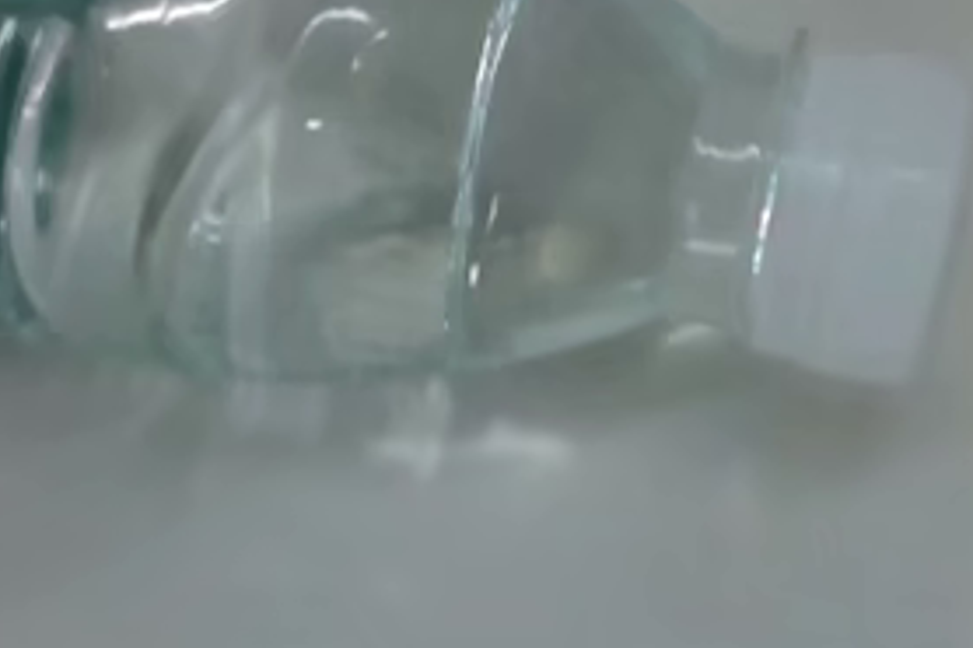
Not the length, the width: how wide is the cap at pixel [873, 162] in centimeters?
about 1.7 cm

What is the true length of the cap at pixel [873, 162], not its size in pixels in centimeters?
about 3.1 cm

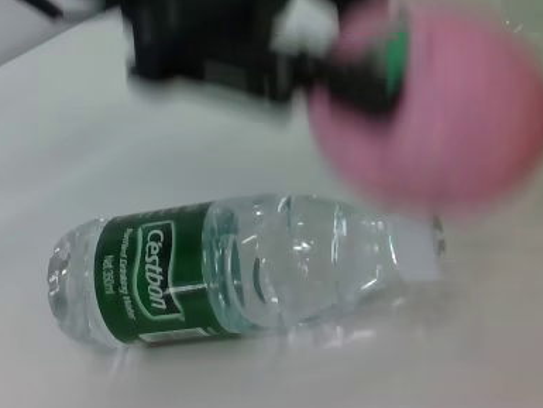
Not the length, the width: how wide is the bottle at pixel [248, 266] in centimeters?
about 5.9 cm

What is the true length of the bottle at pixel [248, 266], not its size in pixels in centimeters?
about 18.1 cm

